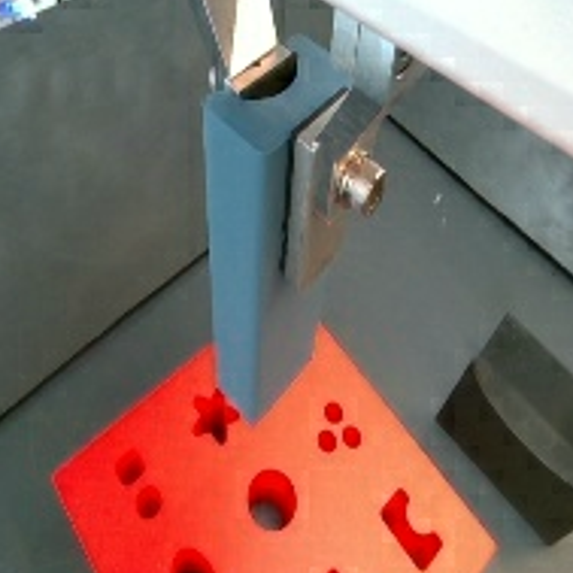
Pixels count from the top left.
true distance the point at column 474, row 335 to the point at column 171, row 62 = 0.366 meters
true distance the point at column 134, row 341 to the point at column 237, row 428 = 0.141 meters
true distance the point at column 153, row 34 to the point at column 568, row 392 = 0.454 meters
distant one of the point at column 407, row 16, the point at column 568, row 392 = The point at column 568, row 392
